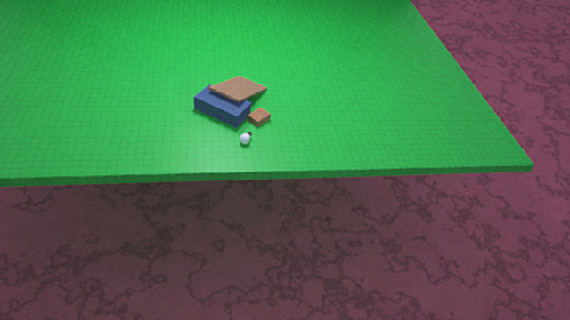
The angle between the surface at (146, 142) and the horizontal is 0 degrees.
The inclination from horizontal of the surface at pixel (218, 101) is 1 degree.
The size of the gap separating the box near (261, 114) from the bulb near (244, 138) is 44 mm.
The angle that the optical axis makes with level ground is 45 degrees.
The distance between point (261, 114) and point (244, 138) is 113 mm.
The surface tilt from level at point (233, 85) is 18 degrees.
